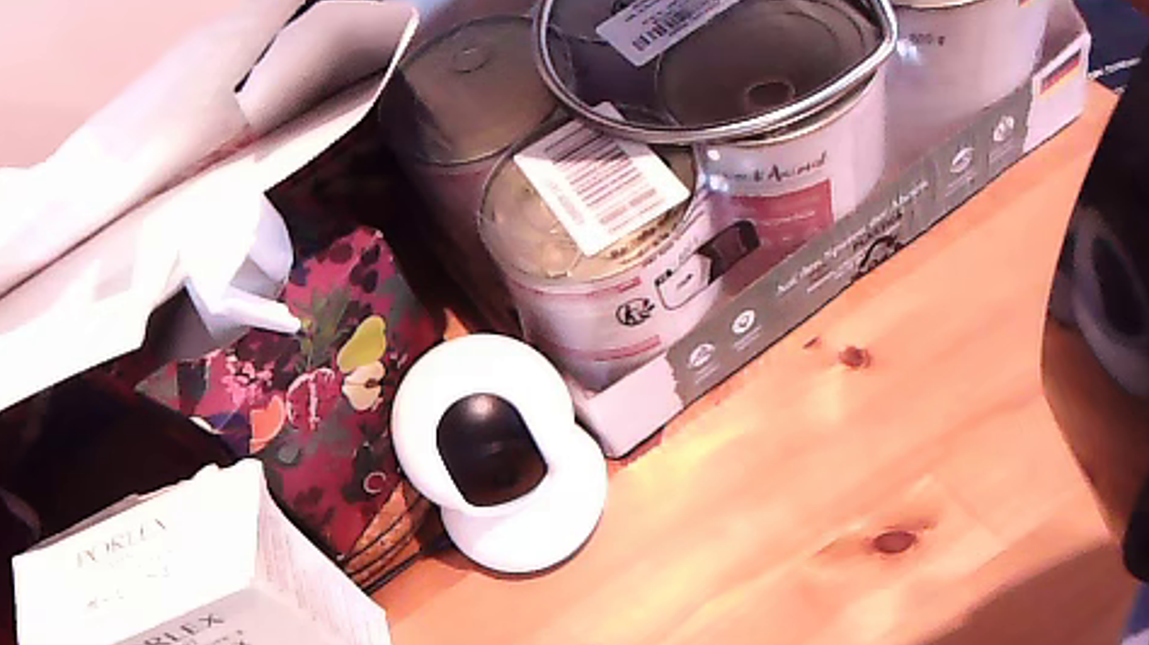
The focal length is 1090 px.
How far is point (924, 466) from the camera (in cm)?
49.0
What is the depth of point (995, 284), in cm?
52.6
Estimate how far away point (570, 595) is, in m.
0.504
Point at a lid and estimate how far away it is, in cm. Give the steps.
Location: (784, 44)
Edges: (667, 108), (849, 7)
Size in pixels = √((849 − 667)² + (108 − 7)²) = 208 px
True size ≈ 9.1 cm
Distance = focal length × true size ÷ size in pixels = 1090 × 9.1 ÷ 208 = 47.7 cm
